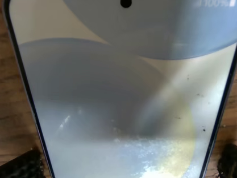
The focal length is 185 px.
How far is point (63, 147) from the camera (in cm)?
9.2
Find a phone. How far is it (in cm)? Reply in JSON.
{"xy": [126, 94], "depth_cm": 7.8}
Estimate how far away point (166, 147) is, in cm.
9.2
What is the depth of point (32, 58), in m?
0.070
